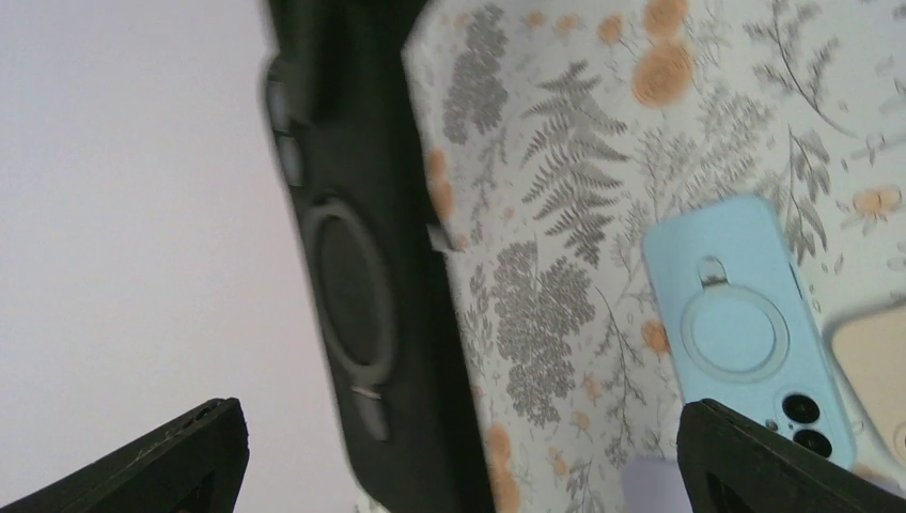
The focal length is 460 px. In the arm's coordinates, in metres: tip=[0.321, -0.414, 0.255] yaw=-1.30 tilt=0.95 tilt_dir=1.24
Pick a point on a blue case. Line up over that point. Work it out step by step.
Blue case: at (750, 355)
Going straight down, the gripper lands at: (792, 327)
Gap right in the image ≈ -0.020 m
Gap up in the image ≈ -0.016 m
Image right, in the arm's axes = (cos(yaw), sin(yaw)) = (cos(-1.30), sin(-1.30)) = (0.267, -0.964)
Image up, in the arm's axes = (-sin(yaw), cos(yaw)) = (0.964, 0.267)
Move = gap right * image right + gap up * image up = -0.020 * (0.267, -0.964) + (-0.016) * (0.964, 0.267) = (-0.021, 0.015) m
New position = tip + move = (0.321, -0.414) + (-0.021, 0.015) = (0.300, -0.399) m
Distance to move = sqrt((-0.021)^2 + 0.015^2) = 0.026 m
Already lined up (within 0.02 m)? 0.026 >= 0.02, so no
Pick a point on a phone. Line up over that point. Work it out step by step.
Phone: at (870, 339)
Going straight down, the gripper lands at: (792, 327)
Gap right in the image ≈ 0.030 m
Gap up in the image ≈ -0.003 m
Image right, in the arm's axes = (cos(yaw), sin(yaw)) = (cos(-1.30), sin(-1.30)) = (0.267, -0.964)
Image up, in the arm's axes = (-sin(yaw), cos(yaw)) = (0.964, 0.267)
Move = gap right * image right + gap up * image up = 0.030 * (0.267, -0.964) + (-0.003) * (0.964, 0.267) = (0.005, -0.030) m
New position = tip + move = (0.321, -0.414) + (0.005, -0.030) = (0.326, -0.444) m
Distance to move = sqrt(0.005^2 + (-0.030)^2) = 0.030 m
Already lined up (within 0.02 m)? 0.030 >= 0.02, so no
